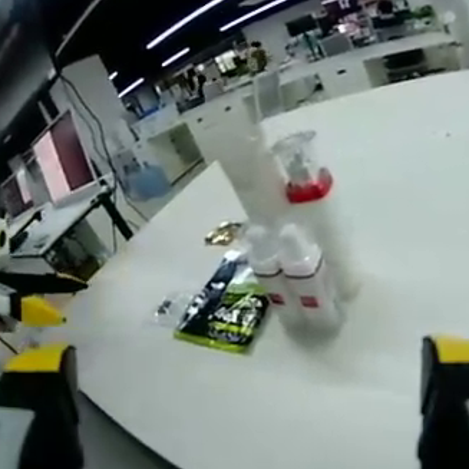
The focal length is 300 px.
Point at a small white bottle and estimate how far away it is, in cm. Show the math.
Pixel: (313, 290)
Edges: (287, 286), (327, 270)
Apparent size = √((327 - 287)² + (286 - 270)²) = 43 px
True size ≈ 3.4 cm
Distance = focal length × true size / apparent size = 300 × 3.4 / 43 = 23.7 cm
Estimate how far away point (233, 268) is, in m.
0.415
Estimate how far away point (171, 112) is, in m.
3.577
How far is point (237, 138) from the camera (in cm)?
25.4
